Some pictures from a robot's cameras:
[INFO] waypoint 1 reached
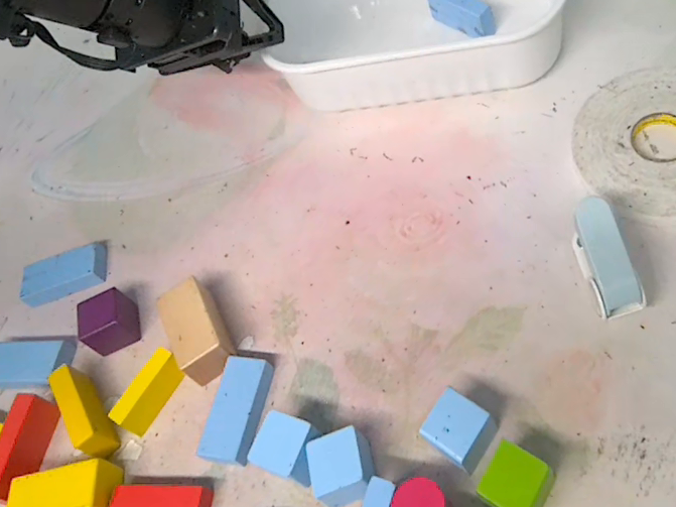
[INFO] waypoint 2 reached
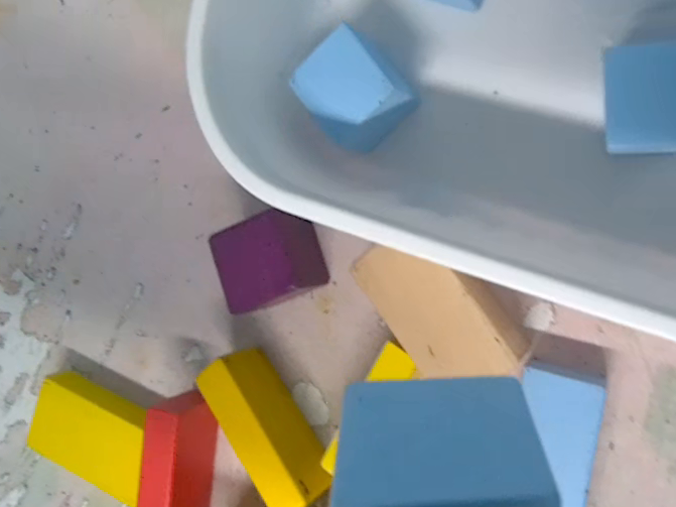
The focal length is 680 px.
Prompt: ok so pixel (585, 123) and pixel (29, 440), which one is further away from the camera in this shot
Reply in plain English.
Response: Pixel (29, 440) is the more distant one.

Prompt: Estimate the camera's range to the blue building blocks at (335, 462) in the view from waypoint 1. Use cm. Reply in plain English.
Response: Approximately 39.9 centimetres.

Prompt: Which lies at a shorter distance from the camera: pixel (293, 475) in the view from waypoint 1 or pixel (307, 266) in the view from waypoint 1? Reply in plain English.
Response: Pixel (293, 475) in the view from waypoint 1 is closer to the camera.

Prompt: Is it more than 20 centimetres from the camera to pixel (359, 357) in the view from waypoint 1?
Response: yes

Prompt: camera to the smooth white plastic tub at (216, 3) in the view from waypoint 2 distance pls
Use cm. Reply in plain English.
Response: It's 22.1 centimetres away.

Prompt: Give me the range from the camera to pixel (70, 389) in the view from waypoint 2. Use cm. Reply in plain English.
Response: Maybe 31.1 centimetres.

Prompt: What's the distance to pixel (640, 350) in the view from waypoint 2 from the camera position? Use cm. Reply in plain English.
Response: Looks like 23.0 centimetres.

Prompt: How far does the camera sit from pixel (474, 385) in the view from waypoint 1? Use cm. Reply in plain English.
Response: I'd say 42.1 centimetres.

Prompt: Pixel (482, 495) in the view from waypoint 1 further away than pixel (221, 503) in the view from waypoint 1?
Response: no

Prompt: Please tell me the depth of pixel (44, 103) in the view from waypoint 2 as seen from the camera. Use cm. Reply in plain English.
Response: Approximately 33.1 centimetres.

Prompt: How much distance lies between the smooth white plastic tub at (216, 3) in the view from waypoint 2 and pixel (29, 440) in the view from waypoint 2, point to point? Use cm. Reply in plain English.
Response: 19.9 centimetres

